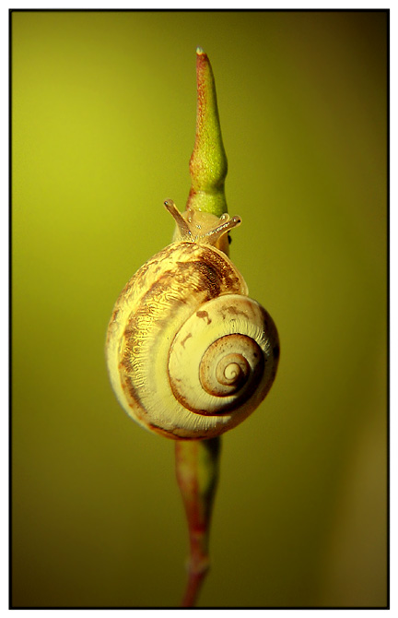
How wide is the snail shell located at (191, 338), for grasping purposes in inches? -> Approximately 0.5 inches
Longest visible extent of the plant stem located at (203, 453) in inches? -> Approximately 1.9 inches
